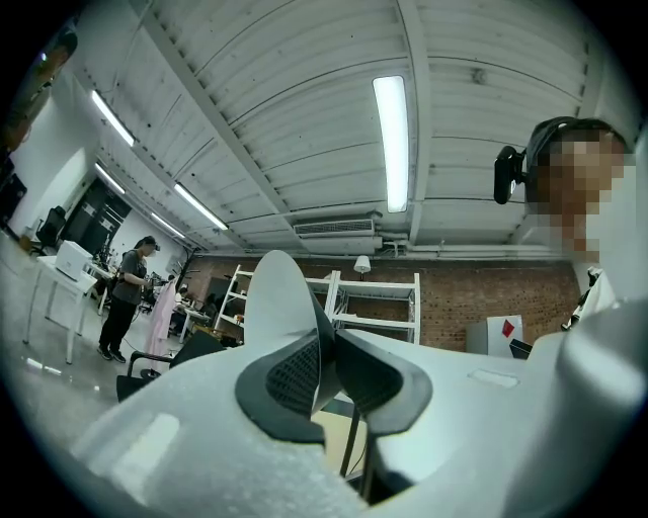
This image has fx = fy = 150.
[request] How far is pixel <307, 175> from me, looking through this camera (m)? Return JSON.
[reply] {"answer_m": 1.765}
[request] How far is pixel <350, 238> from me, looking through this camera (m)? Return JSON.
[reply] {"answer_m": 2.210}
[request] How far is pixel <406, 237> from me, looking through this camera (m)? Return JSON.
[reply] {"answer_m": 2.030}
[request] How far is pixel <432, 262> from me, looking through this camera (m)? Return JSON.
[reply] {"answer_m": 2.104}
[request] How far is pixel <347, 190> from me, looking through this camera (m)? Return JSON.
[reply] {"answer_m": 1.850}
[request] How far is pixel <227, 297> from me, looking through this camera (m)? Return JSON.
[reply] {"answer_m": 2.345}
